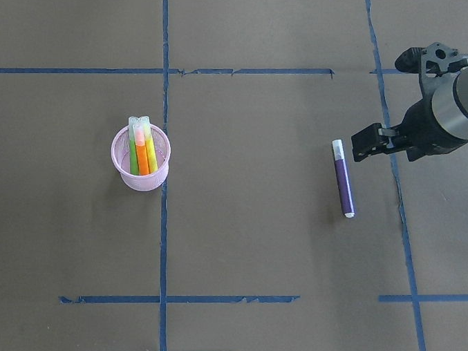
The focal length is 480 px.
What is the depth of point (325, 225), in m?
0.798
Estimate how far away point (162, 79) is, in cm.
89.1
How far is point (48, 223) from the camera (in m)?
0.796
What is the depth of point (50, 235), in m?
0.790
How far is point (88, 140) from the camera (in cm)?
85.1
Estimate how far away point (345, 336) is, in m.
0.737
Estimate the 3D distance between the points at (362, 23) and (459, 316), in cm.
53.6
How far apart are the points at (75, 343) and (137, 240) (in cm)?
17.9
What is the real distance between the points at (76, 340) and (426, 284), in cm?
55.3
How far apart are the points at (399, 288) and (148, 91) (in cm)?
53.0
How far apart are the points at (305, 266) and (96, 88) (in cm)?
47.5
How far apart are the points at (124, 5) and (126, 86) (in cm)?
17.4
